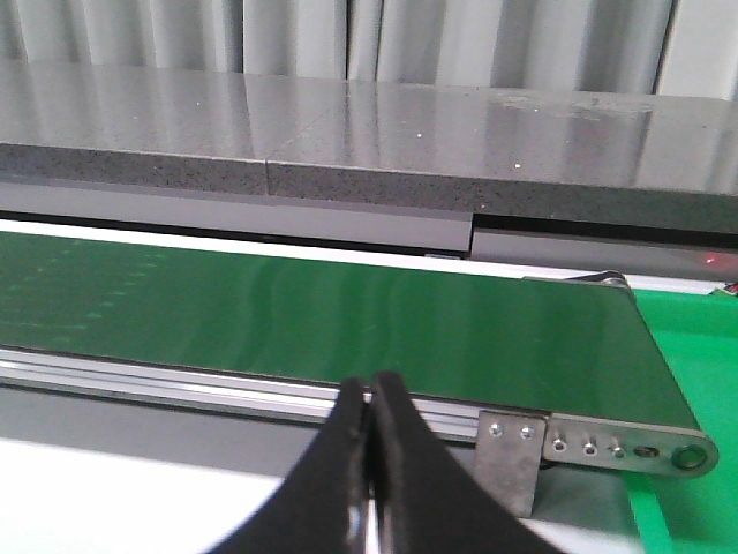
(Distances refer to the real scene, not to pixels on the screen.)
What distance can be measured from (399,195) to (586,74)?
732 mm

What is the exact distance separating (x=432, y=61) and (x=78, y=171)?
81.5cm

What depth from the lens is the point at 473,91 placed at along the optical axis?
3.445ft

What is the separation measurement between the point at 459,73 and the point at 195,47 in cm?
58.4

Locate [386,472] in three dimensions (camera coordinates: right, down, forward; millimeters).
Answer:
(3, 30, 81)

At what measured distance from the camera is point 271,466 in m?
0.346

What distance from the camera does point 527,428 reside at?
292mm

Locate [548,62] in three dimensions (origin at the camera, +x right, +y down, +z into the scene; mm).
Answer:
(365, -400, 1140)

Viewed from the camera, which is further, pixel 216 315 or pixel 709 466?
pixel 216 315

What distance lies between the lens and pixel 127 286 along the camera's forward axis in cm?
39.8

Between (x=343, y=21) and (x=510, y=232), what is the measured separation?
29.92 inches

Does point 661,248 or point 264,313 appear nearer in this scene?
point 264,313

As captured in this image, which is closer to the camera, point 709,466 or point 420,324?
point 709,466

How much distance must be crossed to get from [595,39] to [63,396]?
1088mm

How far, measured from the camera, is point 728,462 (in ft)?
1.164

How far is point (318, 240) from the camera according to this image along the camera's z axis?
64.4cm

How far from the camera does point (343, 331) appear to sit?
354mm

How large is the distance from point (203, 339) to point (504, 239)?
1.212 ft

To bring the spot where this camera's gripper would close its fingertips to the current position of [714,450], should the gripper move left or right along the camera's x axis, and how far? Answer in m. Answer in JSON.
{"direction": "right", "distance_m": 0.167}

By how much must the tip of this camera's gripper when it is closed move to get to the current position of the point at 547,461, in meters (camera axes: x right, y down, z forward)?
(0.093, 0.072, 0.186)

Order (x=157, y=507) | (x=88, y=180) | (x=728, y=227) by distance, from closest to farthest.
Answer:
1. (x=157, y=507)
2. (x=728, y=227)
3. (x=88, y=180)

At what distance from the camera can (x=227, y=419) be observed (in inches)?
15.11

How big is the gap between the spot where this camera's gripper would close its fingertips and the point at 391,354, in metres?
0.218

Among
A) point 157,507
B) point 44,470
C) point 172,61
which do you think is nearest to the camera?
point 157,507

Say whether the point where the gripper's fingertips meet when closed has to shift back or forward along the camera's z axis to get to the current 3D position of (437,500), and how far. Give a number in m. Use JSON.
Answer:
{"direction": "back", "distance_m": 0.046}

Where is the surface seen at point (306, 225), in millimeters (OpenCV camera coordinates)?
(-66, -43, 636)

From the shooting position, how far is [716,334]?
48.0 cm
